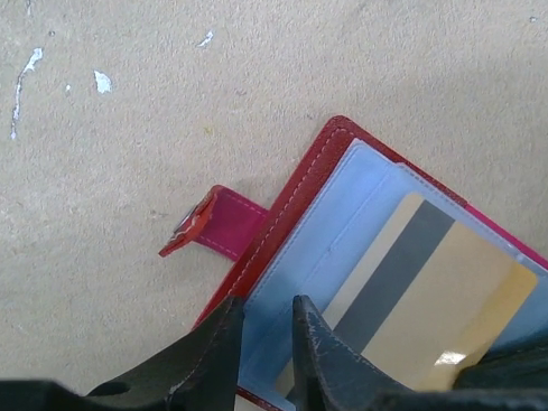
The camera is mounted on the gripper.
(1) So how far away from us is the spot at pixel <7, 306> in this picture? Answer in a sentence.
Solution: The spot at pixel <7, 306> appears at a camera distance of 5.8 in.
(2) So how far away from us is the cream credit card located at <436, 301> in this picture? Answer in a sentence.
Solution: The cream credit card located at <436, 301> appears at a camera distance of 5.8 in.
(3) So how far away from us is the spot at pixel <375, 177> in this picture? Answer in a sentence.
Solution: The spot at pixel <375, 177> appears at a camera distance of 5.8 in.
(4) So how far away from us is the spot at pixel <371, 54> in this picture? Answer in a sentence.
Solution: The spot at pixel <371, 54> appears at a camera distance of 6.0 in.
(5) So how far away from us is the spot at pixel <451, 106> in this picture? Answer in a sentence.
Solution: The spot at pixel <451, 106> appears at a camera distance of 6.2 in.
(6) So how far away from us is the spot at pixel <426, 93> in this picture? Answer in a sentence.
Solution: The spot at pixel <426, 93> appears at a camera distance of 6.1 in.
